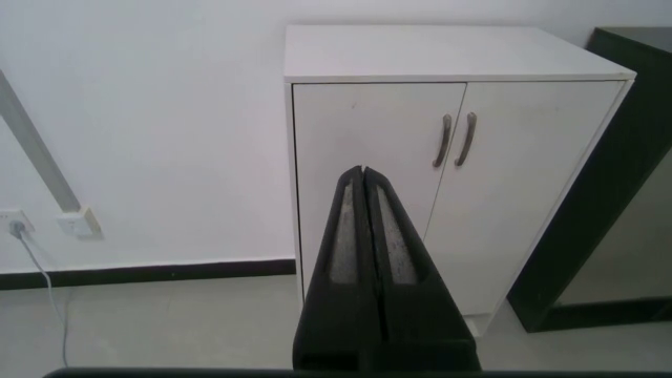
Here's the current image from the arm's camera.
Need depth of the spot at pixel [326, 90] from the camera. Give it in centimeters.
48.4 centimeters
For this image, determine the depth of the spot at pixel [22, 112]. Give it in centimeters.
76.6 centimeters
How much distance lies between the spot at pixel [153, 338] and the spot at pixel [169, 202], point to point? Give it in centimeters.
42.4 centimeters
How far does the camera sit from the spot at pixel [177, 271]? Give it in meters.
1.125 meters
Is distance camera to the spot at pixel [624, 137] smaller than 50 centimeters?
No
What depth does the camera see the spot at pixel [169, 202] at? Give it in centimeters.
96.0 centimeters
